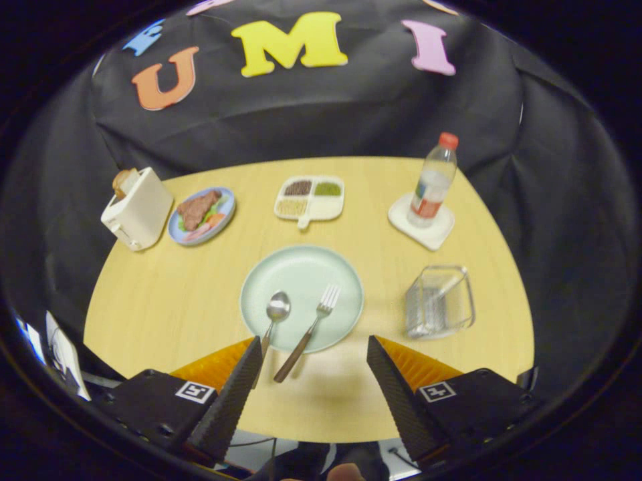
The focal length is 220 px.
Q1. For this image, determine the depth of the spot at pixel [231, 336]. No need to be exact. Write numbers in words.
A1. Two hundred ninety-nine millimetres.

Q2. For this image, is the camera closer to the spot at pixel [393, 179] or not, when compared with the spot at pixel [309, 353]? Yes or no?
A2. No.

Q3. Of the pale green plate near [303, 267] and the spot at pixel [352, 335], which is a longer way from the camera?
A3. The pale green plate near [303, 267].

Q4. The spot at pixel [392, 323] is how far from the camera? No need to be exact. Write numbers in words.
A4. Two hundred ninety-nine millimetres.

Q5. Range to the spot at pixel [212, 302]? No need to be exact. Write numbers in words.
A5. Three hundred forty-two millimetres.

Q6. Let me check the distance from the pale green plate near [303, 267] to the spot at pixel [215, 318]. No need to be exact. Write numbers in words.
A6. One hundred ninety-two millimetres.

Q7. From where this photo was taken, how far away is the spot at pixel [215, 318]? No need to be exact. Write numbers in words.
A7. Three hundred twenty millimetres.

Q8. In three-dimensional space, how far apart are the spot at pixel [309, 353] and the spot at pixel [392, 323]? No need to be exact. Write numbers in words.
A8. One hundred thirty-seven millimetres.

